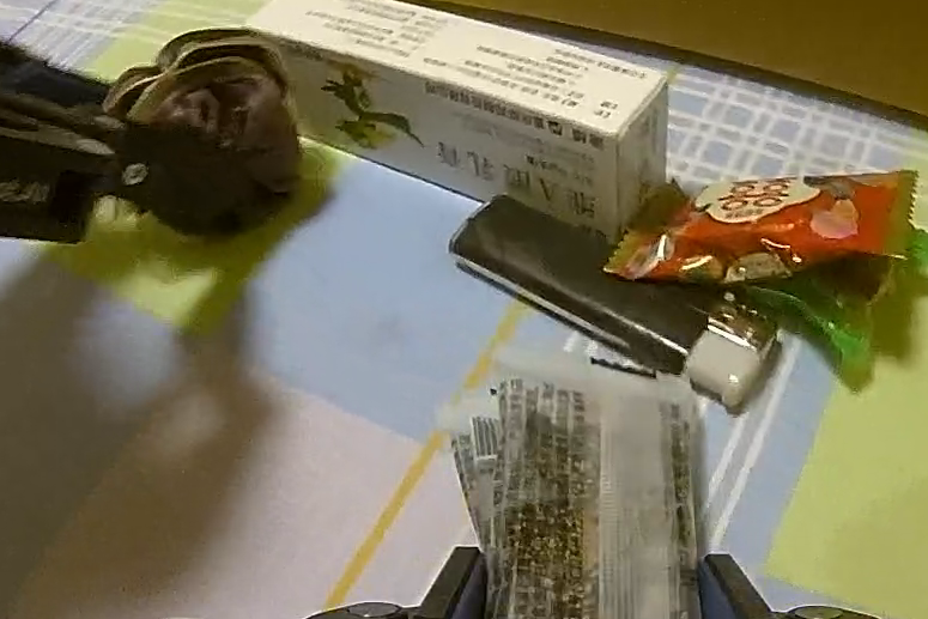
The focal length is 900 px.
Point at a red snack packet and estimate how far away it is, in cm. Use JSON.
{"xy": [750, 230], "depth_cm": 19.3}
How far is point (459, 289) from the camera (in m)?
0.221
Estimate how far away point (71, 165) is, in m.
0.134
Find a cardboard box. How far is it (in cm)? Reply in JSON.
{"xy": [464, 105], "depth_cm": 21.3}
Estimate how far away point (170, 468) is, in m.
0.195
